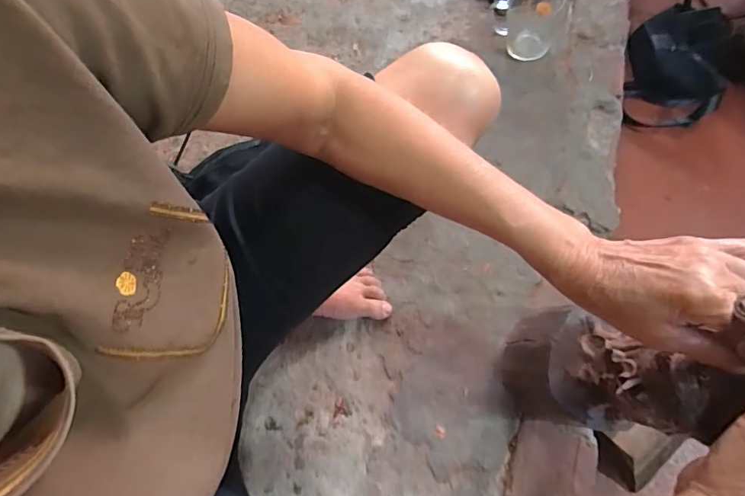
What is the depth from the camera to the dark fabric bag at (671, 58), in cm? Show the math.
Edge pixels: (677, 3), (677, 127)
True size parallel to the image plane: about 23.0 cm
Size in the image = 127 - 3 = 124 px
Focal length: about 460 px
Depth = focal length * true size / size in the image = 460 * 23.0 / 124 = 85.3 cm
